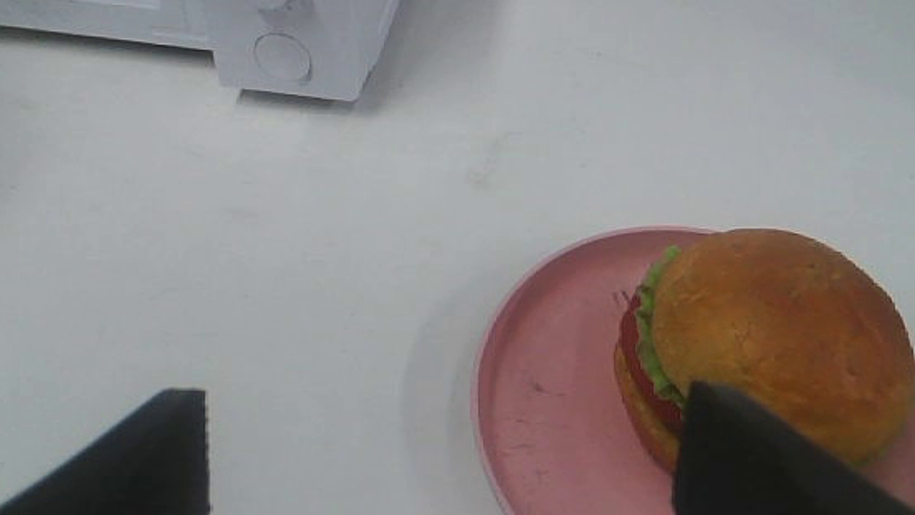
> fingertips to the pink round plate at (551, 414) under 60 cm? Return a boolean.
True
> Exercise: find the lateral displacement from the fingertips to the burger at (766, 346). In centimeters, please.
Right: 12.6 cm
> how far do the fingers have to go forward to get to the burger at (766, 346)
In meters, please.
0.174 m
